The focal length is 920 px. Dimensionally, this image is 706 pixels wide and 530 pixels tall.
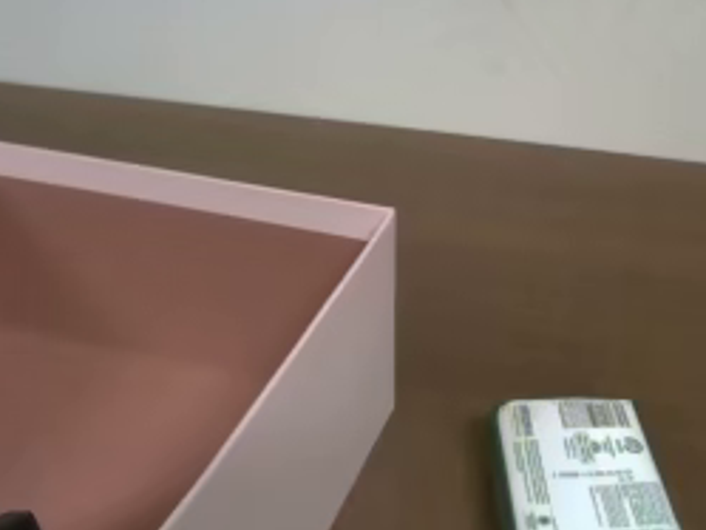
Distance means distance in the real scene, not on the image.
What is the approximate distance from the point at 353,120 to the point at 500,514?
39.3 cm

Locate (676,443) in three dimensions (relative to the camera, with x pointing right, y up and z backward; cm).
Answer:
(13.1, -7.3, -36.1)

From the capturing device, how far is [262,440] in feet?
0.835

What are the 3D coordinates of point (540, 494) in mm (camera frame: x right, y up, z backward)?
(63, -76, -302)

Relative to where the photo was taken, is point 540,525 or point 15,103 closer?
point 540,525

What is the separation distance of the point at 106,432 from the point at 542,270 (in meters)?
0.226

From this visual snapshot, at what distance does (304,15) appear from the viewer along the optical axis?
2.053 feet

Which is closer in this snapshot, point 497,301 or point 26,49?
point 497,301

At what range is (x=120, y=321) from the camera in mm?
419

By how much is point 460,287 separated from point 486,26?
0.214 metres

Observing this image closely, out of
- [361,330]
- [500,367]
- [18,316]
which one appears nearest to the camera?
[361,330]

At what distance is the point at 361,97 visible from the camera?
0.644 m

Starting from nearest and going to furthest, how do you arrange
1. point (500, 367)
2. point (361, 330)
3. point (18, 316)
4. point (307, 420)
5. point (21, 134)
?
1. point (307, 420)
2. point (361, 330)
3. point (500, 367)
4. point (18, 316)
5. point (21, 134)

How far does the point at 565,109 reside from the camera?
60.6cm

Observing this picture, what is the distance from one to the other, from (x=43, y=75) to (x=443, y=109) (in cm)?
29.9

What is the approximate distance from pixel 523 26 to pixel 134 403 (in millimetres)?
348

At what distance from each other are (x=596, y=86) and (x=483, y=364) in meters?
0.265

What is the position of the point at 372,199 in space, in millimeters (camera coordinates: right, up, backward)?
(14, 39, -552)

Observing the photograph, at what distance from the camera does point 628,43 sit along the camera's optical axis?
1.874 feet

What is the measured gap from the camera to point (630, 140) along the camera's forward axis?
603 millimetres

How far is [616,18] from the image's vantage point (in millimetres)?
565

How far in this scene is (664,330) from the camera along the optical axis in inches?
16.85

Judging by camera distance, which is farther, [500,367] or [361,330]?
[500,367]
